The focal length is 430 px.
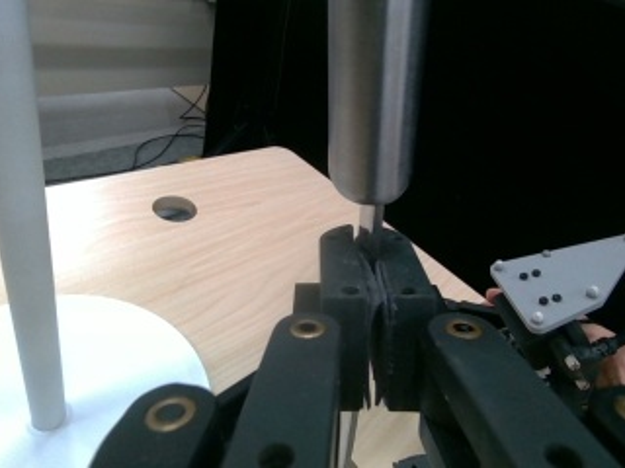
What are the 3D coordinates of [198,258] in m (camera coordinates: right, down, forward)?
(-0.118, 0.025, 0.441)

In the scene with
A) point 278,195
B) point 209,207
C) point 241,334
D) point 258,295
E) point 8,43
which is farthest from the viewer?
point 278,195

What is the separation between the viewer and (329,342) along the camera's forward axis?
6.8cm

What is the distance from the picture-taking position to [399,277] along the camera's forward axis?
0.085 m

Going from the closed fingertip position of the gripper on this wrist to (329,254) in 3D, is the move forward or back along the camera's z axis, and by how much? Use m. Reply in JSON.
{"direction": "back", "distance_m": 0.019}

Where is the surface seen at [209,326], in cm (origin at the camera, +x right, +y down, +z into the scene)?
(-9.2, 8.3, 38.1)

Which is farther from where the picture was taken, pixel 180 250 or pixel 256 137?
pixel 256 137

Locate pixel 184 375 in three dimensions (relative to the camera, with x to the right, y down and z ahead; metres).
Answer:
(-0.098, 0.109, 0.326)

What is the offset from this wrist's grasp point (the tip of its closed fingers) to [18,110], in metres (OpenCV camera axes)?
(-0.110, -0.049, 0.030)

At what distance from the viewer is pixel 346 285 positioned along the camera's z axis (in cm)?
8.1

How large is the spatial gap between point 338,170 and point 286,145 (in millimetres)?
1513

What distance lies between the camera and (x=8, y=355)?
30.0 cm

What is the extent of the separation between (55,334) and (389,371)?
0.695ft

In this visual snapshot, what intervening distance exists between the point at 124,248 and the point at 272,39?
3.831 ft

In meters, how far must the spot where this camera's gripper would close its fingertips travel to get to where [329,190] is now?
0.516

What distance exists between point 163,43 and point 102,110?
367 mm

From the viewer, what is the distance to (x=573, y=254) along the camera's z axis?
0.806 ft

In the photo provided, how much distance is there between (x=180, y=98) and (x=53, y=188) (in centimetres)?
155.4

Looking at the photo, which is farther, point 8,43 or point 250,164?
point 250,164

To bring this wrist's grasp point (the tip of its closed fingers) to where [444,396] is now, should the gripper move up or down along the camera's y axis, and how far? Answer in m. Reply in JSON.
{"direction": "down", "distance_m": 0.019}

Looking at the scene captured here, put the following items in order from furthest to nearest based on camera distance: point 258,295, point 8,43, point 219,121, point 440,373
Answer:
point 219,121, point 258,295, point 8,43, point 440,373

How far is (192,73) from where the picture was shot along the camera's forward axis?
67.93 inches

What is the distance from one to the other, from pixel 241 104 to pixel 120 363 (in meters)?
1.339

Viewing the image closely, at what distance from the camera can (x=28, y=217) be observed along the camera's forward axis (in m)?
0.171

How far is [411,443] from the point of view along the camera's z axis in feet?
1.140

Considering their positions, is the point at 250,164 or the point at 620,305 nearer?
the point at 250,164

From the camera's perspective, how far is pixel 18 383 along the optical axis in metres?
0.288
